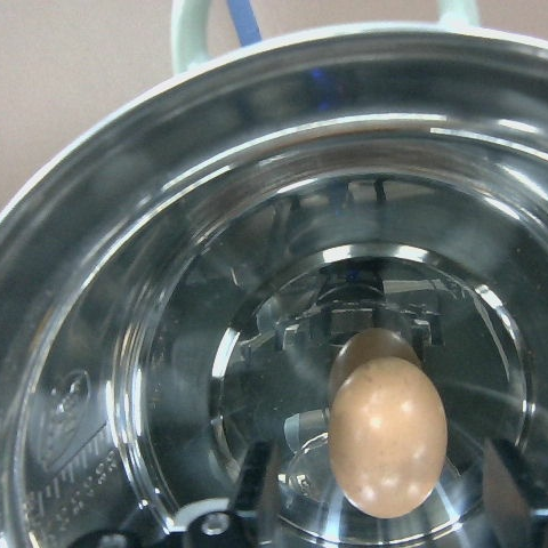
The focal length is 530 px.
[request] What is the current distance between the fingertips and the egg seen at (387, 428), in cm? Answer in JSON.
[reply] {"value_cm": 1.7}
